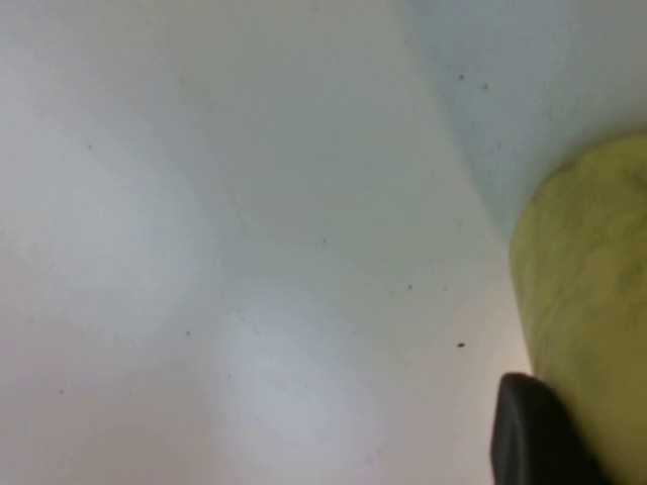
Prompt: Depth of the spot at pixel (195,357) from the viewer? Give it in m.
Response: 0.198 m from the camera.

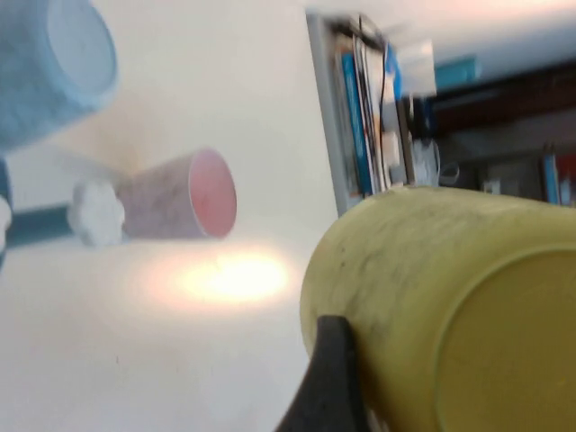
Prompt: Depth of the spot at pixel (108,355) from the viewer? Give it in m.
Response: 0.464 m from the camera.

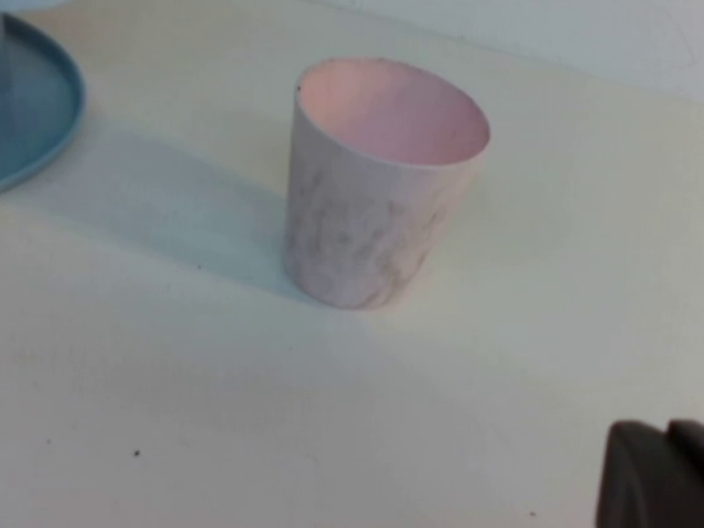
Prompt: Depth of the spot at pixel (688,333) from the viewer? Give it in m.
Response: 0.391 m from the camera.

